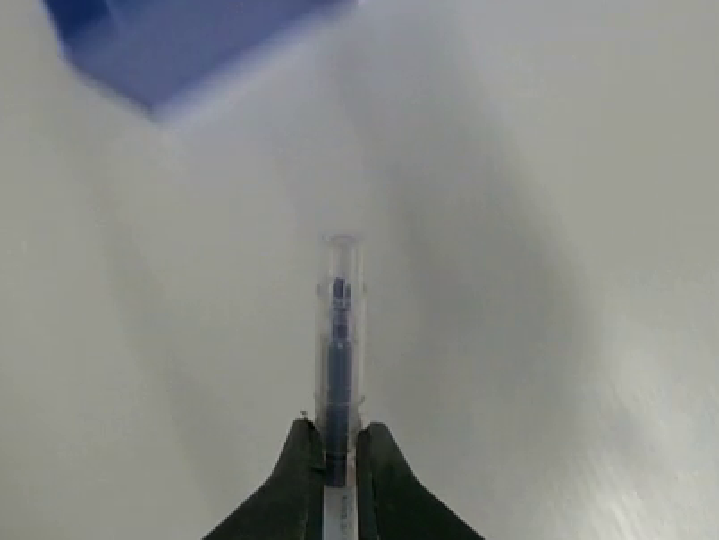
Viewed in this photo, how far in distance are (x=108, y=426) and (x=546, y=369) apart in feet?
0.737

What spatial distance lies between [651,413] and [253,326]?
0.618 ft

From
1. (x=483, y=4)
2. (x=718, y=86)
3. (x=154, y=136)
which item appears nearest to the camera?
(x=718, y=86)

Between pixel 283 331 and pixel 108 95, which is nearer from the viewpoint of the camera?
pixel 283 331

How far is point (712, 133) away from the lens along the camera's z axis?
0.306 metres

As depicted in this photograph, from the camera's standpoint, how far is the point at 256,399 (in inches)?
13.52

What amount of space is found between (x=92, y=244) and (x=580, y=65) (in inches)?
10.23

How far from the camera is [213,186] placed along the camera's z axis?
36.3 cm

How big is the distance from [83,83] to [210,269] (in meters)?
0.130

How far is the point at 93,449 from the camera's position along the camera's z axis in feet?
1.192

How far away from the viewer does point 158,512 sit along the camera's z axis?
0.350 metres

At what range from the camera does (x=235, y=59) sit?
0.358m

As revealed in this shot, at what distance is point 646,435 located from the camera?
0.296 metres

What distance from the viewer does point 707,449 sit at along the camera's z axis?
0.950 feet

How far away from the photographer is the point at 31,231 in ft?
1.276

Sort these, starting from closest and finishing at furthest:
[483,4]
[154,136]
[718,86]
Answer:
[718,86]
[483,4]
[154,136]

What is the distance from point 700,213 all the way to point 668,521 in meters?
0.132

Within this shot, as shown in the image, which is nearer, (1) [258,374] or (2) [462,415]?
(2) [462,415]

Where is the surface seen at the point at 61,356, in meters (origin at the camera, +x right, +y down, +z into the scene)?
(-0.161, 0.047, 0.375)

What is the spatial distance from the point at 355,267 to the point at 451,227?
0.048m

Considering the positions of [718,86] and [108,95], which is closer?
[718,86]

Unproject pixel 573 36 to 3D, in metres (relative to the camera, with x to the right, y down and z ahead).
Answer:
(0.096, -0.104, 0.326)

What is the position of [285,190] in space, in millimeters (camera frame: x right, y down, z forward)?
(-37, -39, 353)
